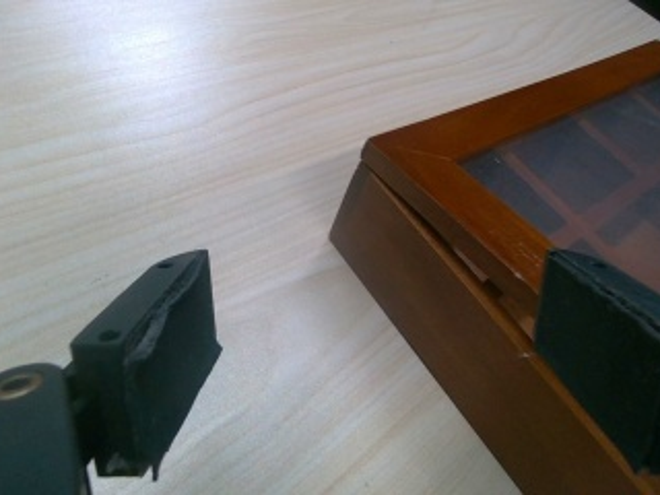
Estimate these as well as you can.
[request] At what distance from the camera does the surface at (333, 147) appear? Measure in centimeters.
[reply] About 24.4 centimeters.
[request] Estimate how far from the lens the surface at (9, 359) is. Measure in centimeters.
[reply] About 14.8 centimeters.
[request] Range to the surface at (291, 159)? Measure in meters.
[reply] About 0.231 meters.
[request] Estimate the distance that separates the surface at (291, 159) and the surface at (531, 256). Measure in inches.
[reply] About 5.2 inches.
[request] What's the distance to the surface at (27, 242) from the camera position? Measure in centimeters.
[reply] About 17.1 centimeters.
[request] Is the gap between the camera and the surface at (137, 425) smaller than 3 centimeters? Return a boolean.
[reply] False
